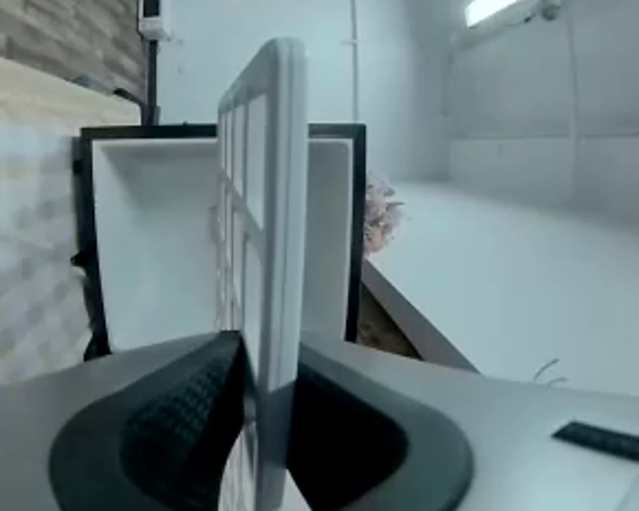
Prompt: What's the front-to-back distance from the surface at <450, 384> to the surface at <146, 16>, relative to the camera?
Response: Approx. 228.6 centimetres.

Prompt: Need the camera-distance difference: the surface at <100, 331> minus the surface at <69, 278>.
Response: Approx. 7.5 centimetres.

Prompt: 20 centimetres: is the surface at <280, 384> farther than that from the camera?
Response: No.

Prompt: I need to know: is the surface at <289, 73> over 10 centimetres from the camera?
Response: No.

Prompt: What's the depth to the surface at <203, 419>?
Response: Approx. 9.1 centimetres.

